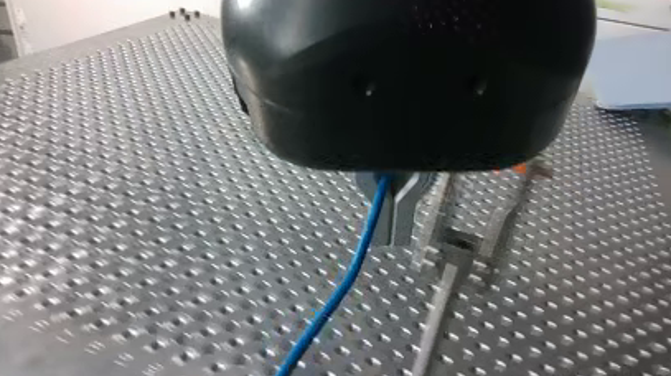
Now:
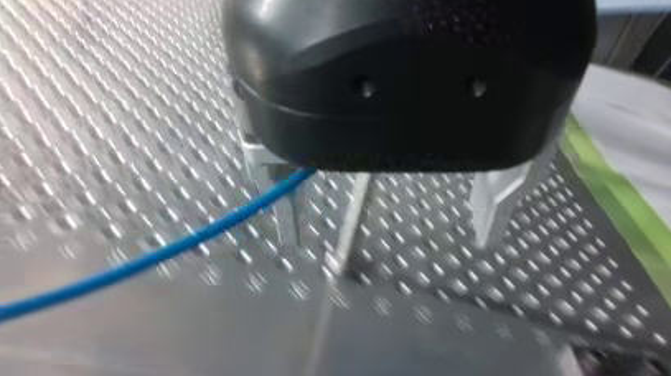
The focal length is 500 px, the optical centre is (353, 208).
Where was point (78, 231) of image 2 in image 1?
[197, 367]
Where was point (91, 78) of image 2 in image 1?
[241, 202]
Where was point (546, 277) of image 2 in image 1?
out of view
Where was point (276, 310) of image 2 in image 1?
out of view
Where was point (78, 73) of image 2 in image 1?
[232, 197]
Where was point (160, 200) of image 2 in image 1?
[266, 337]
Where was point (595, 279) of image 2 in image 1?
out of view
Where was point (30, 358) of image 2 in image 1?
out of view
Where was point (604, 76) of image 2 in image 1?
out of view
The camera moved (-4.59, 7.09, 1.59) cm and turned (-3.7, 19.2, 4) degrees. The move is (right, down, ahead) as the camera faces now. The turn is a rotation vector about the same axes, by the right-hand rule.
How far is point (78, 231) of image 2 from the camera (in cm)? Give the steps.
Same point in image 1: (197, 367)
Lens distortion: small
Without the rotation = (197, 367) rotated by (3.7, -19.2, -4) degrees = (2, 375)
Parallax in y = 375 - 231 = 144 px
Pixels from centre = 375 - 208 = 167 px
Depth = (focal length * move down - pixels from centre * move ahead) / parallax = (500 * 7.09 - 167 * 1.59) / 144 = (3545 - 265.53) / 144 = 3279.47 / 144 = 22.8 cm
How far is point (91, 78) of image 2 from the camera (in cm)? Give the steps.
Same point in image 1: (241, 202)
Lens distortion: small
Without the rotation = (241, 202) rotated by (3.7, -19.2, -4) degrees = (41, 182)
Parallax in y = 182 - 78 = 104 px
Pixels from centre = 182 - 208 = -26 px
Depth = (focal length * move down - pixels from centre * move ahead) / parallax = (500 * 7.09 - (-26) * 1.59) / 104 = (3545 - (-41.34)) / 104 = 3586.34 / 104 = 34.5 cm
